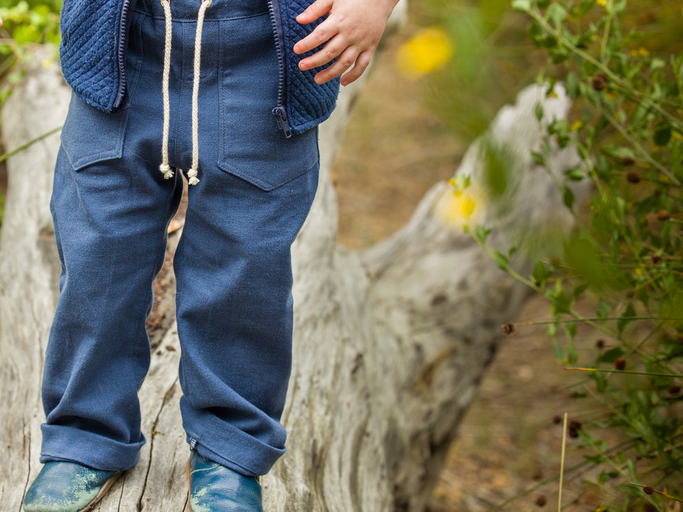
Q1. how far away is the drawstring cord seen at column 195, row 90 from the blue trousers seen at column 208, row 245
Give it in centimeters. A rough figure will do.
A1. 15 cm

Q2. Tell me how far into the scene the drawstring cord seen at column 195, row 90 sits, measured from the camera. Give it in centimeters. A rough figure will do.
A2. 103 cm

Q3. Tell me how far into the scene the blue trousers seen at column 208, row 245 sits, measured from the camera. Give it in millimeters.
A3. 1080 mm

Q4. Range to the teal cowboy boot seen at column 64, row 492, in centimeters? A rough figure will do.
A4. 109 cm

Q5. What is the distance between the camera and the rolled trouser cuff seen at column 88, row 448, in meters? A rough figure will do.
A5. 1.12 m

